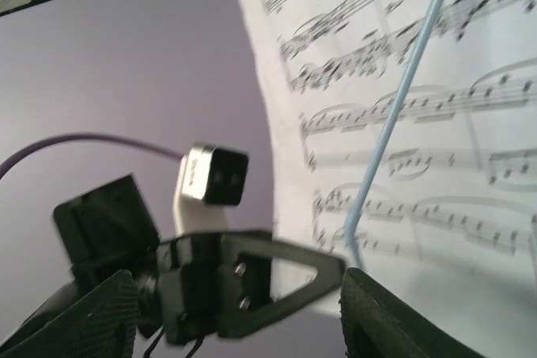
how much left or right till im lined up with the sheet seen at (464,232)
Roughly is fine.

8 centimetres to the right

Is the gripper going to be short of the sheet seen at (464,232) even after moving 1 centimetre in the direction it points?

yes

